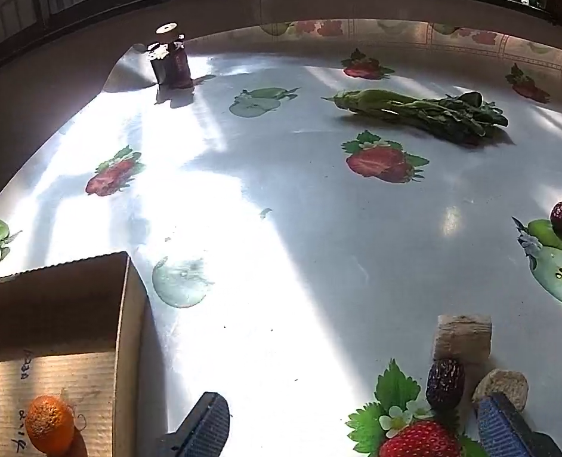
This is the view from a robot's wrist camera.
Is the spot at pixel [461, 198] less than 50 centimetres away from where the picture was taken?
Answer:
yes
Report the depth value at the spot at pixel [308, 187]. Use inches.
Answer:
11.6 inches
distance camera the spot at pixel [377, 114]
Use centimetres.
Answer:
37.9 centimetres
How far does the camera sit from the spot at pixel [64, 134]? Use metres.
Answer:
0.433 metres
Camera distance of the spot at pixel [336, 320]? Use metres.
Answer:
0.203 metres
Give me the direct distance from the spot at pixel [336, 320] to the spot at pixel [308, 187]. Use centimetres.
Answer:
12.6 centimetres
